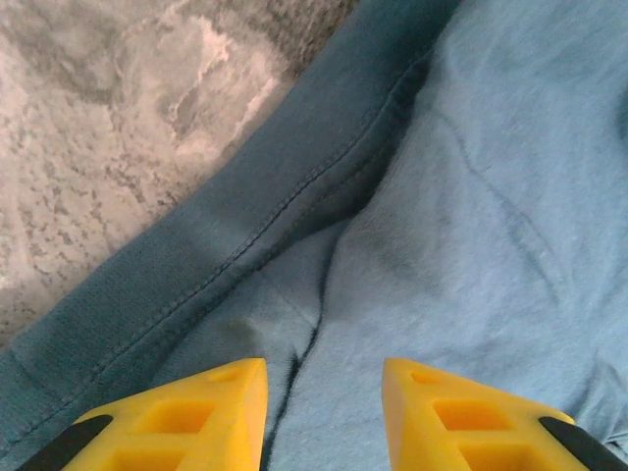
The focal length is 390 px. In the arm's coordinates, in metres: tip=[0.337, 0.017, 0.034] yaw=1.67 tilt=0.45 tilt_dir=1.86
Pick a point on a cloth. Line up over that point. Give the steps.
Cloth: at (424, 208)
Going straight down, the gripper lands at: (305, 353)
Offset right in the picture ≈ 0.036 m
Offset up in the picture ≈ 0.035 m
Picture right, in the arm's axes = (cos(yaw), sin(yaw)) = (cos(1.67), sin(1.67)) = (-0.099, 0.995)
Picture up, in the arm's axes = (-sin(yaw), cos(yaw)) = (-0.995, -0.099)
Move = offset right * picture right + offset up * picture up = 0.036 * (-0.099, 0.995) + 0.035 * (-0.995, -0.099) = (-0.038, 0.032) m
Target = tip + move = (0.337, 0.017) + (-0.038, 0.032) = (0.299, 0.049) m
Distance to move = sqrt((-0.038)^2 + 0.032^2) = 0.050 m
Lined up already (within 0.02 m)? 0.050 >= 0.02, so no
